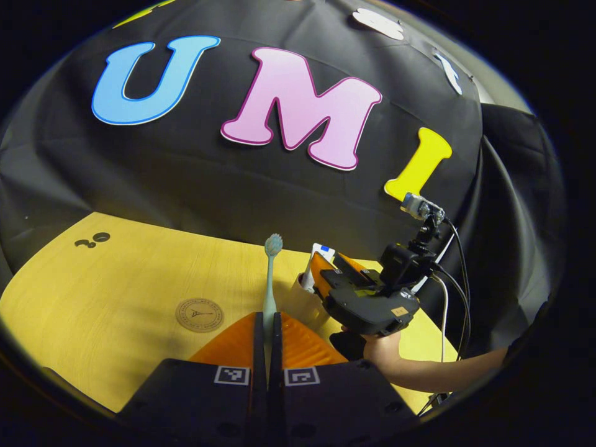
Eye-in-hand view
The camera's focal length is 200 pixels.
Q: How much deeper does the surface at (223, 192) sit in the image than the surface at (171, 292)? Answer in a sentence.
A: The depth offset of the surface at (223, 192) relative to the surface at (171, 292) is 17.4 centimetres.
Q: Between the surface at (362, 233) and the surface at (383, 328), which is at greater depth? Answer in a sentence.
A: Depth comparison of the surface at (362, 233) and the surface at (383, 328): the farther is the surface at (362, 233).
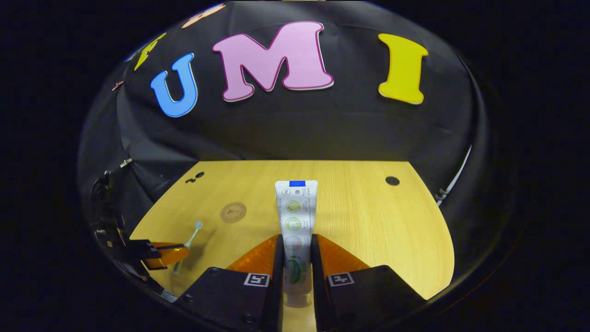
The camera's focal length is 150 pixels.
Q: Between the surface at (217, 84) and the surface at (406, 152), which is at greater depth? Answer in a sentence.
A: Depth comparison of the surface at (217, 84) and the surface at (406, 152): the farther is the surface at (406, 152).
